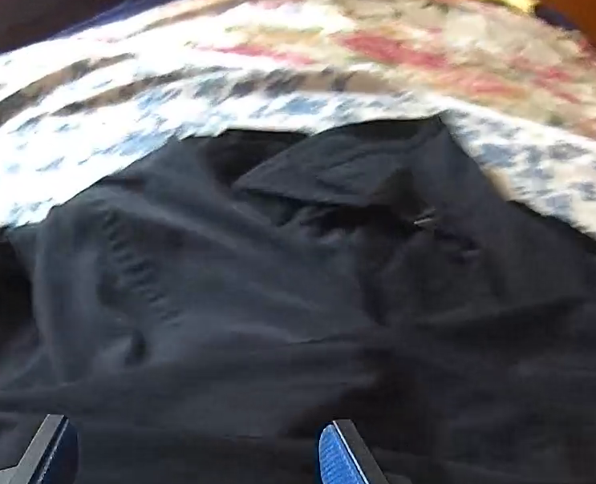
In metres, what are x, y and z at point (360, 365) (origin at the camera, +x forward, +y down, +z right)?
(0.219, 0.055, 0.030)

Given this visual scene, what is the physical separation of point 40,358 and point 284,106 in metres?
0.420

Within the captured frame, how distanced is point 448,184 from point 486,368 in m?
0.198

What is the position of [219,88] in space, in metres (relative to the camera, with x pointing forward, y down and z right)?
(0.566, -0.185, -0.088)

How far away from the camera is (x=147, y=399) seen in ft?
0.611

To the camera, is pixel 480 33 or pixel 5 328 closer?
pixel 5 328

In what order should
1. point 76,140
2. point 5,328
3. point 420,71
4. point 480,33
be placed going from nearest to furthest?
1. point 5,328
2. point 76,140
3. point 420,71
4. point 480,33

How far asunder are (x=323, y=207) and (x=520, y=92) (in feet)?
2.008

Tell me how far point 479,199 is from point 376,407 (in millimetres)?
230

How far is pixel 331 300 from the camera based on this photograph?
270 mm

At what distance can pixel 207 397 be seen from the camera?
0.193m

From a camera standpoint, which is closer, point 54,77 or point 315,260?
point 315,260

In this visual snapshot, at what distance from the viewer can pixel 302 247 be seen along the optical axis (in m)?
0.301

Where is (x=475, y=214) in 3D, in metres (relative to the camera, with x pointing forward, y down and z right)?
(0.365, -0.023, 0.138)

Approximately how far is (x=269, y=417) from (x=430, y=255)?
0.534 feet

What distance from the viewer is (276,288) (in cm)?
26.8

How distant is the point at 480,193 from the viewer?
0.381 meters

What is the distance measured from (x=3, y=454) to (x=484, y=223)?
1.111 feet

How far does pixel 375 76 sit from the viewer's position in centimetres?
62.7

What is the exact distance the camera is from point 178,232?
289mm

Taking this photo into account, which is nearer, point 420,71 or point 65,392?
point 65,392

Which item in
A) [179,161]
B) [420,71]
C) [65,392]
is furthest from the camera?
[420,71]

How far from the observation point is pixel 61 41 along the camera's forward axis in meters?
0.806
